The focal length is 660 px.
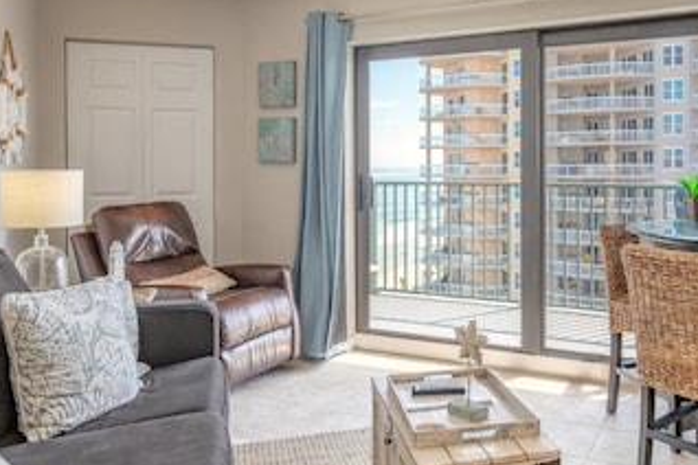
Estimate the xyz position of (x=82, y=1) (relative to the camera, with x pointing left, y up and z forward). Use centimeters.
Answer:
(175, 155, 449)

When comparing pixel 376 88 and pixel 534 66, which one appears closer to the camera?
pixel 534 66

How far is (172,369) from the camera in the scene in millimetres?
2560

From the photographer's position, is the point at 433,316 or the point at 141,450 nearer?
the point at 141,450

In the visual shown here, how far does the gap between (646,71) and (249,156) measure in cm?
275

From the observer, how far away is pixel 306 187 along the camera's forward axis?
4.37 metres

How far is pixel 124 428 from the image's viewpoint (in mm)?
2020

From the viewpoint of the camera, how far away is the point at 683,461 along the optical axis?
2634 millimetres

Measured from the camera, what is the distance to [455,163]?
4.15 metres

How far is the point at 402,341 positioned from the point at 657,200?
1.83 metres

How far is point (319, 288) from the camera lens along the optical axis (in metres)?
4.33

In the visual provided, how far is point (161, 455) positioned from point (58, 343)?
0.51 m

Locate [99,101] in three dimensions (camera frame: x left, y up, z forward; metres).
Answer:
(1.64, 0.89, 4.59)

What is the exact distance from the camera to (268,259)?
4.78 meters

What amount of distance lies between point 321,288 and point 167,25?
2116mm

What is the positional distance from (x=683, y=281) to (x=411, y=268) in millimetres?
2536

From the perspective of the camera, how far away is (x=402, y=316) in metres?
4.52

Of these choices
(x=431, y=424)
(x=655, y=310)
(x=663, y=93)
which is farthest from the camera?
(x=663, y=93)

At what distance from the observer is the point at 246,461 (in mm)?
2886

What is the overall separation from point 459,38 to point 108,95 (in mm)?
2392

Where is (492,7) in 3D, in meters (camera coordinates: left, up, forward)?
(-0.85, 1.32, 3.67)

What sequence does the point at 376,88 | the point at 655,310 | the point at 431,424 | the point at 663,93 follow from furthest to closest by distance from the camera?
the point at 376,88, the point at 663,93, the point at 655,310, the point at 431,424

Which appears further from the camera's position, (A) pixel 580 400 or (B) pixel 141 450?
(A) pixel 580 400
